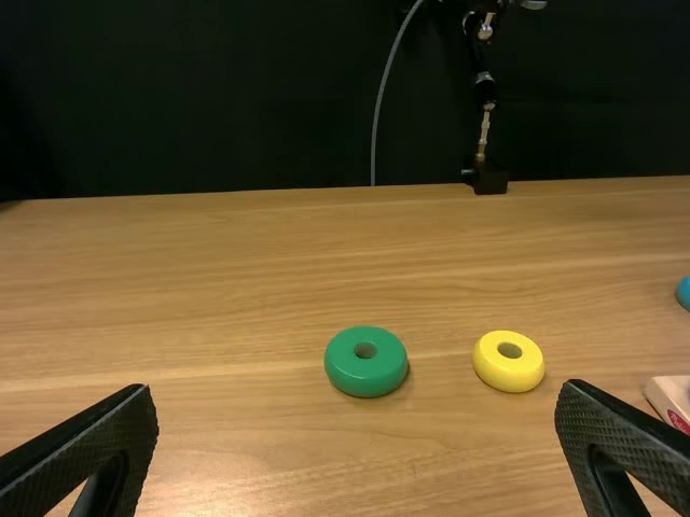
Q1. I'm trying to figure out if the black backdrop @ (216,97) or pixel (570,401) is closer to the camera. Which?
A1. pixel (570,401)

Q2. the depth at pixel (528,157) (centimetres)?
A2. ~72.2cm

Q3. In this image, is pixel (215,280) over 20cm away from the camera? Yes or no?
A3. yes

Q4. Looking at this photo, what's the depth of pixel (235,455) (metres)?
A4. ~0.244m

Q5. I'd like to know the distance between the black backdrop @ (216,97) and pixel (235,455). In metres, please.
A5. ~0.527m

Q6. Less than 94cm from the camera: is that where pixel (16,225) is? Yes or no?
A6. yes

